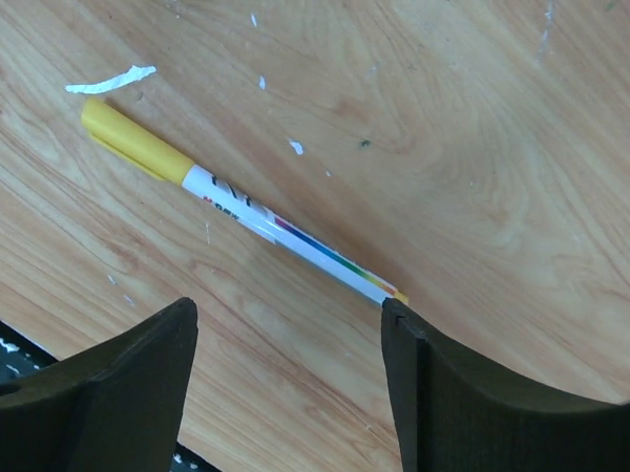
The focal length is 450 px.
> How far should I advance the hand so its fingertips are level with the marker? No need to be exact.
Approx. 2 inches
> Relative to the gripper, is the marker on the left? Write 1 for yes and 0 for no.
1
